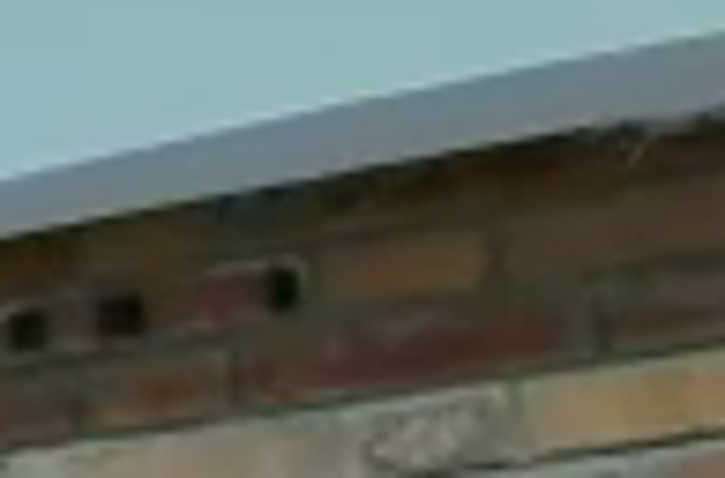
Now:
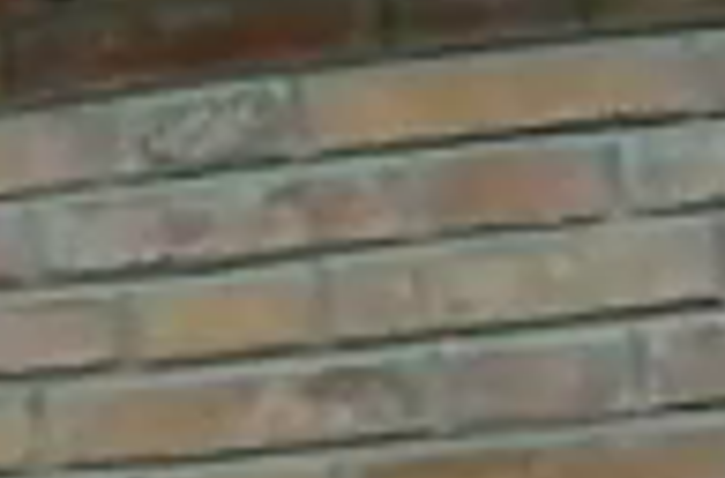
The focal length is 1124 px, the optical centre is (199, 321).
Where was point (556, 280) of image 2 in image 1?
out of view
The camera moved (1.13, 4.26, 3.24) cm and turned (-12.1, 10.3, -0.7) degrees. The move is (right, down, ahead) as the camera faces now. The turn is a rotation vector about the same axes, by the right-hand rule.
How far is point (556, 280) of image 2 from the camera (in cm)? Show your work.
In image 1: out of view, so can't triangulate
Estimated depth ≈ 65.9 cm
